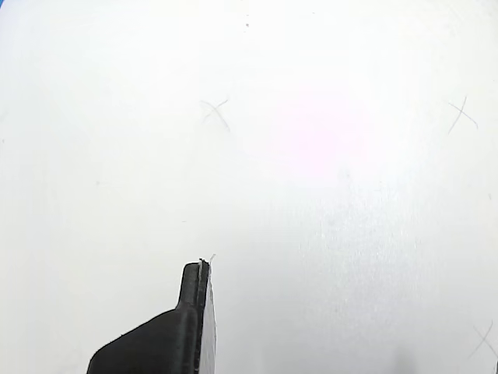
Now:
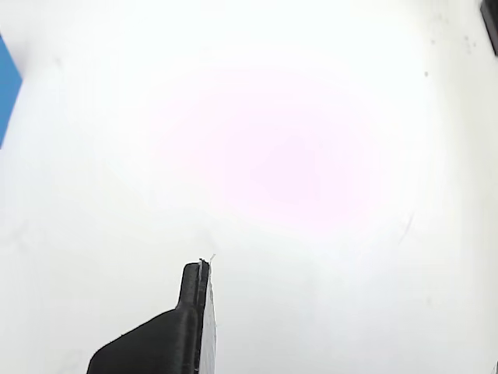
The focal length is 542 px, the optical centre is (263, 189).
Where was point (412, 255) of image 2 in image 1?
[471, 156]
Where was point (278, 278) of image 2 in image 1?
[311, 176]
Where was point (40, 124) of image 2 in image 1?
[35, 15]
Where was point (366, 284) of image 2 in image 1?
[418, 187]
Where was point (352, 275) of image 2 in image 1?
[401, 175]
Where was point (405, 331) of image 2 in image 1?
[466, 248]
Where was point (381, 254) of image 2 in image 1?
[435, 152]
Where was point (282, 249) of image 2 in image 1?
[316, 142]
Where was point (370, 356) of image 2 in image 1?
[425, 278]
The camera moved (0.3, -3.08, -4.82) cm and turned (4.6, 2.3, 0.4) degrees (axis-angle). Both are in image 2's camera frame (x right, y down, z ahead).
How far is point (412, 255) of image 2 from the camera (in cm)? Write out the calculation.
Same point in image 1: (471, 156)
Lens distortion: too large to triangulate
Depth by eye ≈ 26.0 cm
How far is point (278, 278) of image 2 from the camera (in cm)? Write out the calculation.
Same point in image 1: (311, 176)
Lens distortion: small
Corrected for the turn = (311, 176) rotated by (-4.6, -2.3, -0.4) degrees = (289, 219)
Shift in y = 219 − 278 = -59 px
Pixels from centre = 219 − 189 = 30 px
Depth = (focal length × move down − pixels from centre × move ahead) ÷ shift = (542 × (-3.08) − 30 × (-4.82)) ÷ (-59) = (-1669.36 − (-144.6)) ÷ (-59) = -1524.76 ÷ (-59) = 25.8 cm
